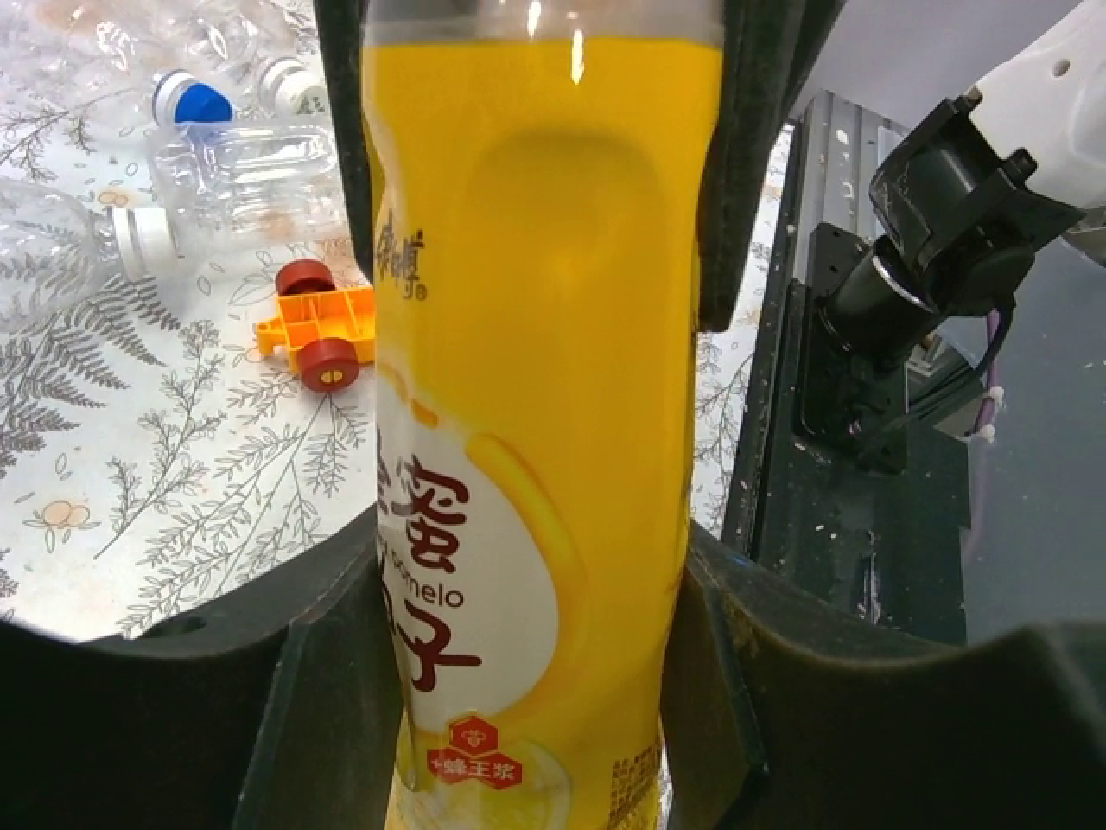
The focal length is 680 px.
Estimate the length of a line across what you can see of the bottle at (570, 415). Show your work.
Real size ≈ 4.0 cm
Edge pixels: (377, 415), (692, 415)
Apparent size = 692 - 377 = 315 px
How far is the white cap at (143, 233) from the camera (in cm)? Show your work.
Real size ≈ 2.9 cm
Edge pixels: (137, 208), (154, 275)
Apparent size = √((154 - 137)² + (275 - 208)²) = 69 px
Depth = focal length · real size / apparent size = 680 · 2.9 / 69 = 28.6 cm
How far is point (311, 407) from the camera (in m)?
0.317
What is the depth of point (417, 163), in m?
0.072
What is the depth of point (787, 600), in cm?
8.6
